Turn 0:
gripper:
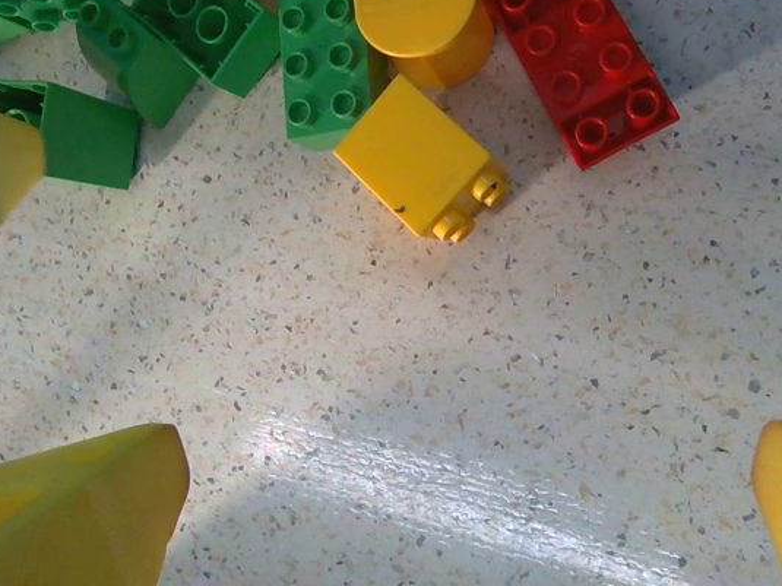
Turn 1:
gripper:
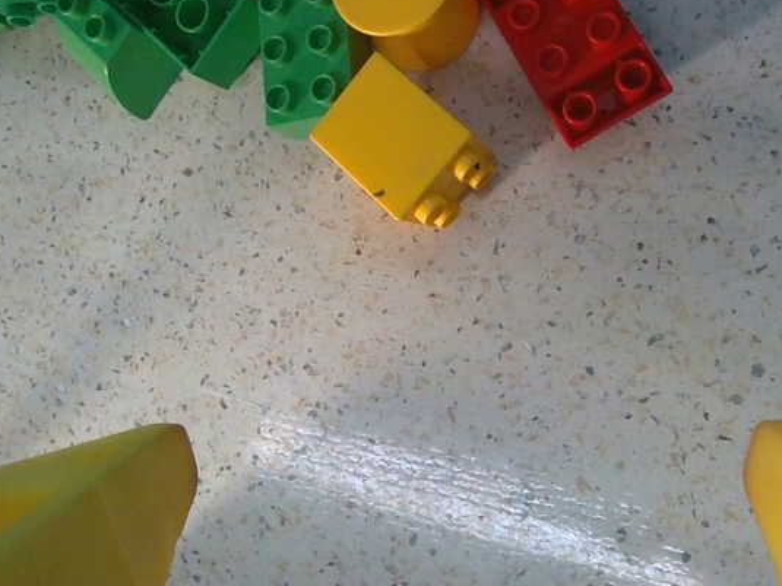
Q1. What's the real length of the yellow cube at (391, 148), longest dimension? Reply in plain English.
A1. close to 4.7 cm

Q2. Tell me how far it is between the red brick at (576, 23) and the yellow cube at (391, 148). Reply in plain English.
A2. approx 6.2 cm

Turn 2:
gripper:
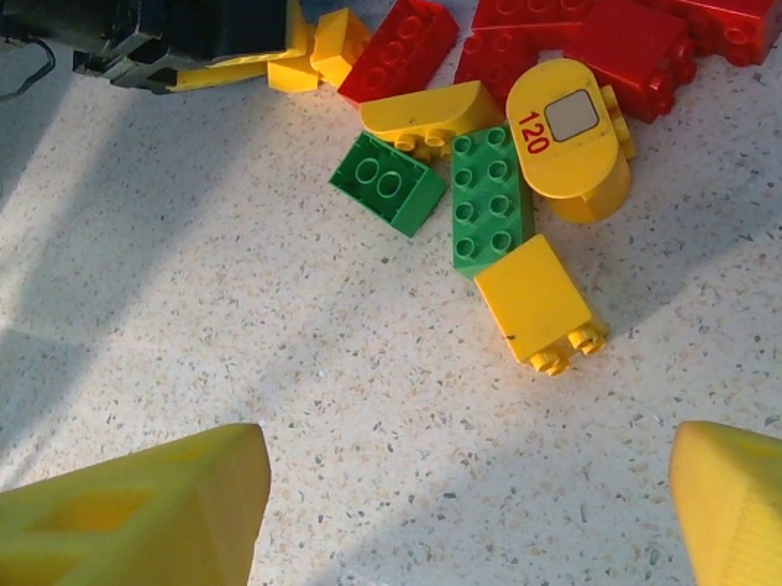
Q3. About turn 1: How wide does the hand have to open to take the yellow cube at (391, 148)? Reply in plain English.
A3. Maybe 3.2 cm.

